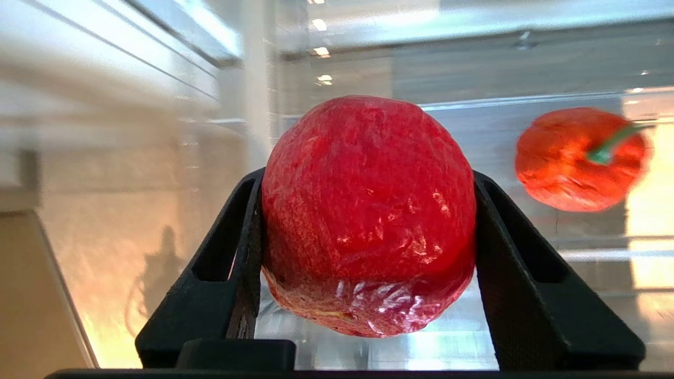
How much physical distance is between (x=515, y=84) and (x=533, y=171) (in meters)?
0.152

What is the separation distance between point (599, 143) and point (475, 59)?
0.570ft

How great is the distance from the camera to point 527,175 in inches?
9.86

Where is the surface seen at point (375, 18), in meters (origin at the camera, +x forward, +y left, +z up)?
(0.330, -0.037, 0.167)

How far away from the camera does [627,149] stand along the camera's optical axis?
0.224 m

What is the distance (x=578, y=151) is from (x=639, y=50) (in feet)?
0.698

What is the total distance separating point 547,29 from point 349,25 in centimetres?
20.7

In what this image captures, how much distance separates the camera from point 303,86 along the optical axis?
38.3 centimetres

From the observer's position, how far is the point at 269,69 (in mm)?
386

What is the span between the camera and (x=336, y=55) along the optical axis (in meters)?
0.378

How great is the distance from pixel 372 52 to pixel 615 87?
25.2 centimetres

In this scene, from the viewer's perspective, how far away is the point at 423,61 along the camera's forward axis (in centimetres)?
36.7

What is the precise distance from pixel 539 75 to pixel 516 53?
3.2 cm

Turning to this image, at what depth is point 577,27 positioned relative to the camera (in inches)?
13.73

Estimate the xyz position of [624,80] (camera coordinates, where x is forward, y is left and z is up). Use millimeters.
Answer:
(343, -292, 111)

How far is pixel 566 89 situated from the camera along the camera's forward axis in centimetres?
35.1

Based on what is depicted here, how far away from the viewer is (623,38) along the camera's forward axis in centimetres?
34.2

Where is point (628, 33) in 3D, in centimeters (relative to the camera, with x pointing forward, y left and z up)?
(34.2, -29.5, 15.7)
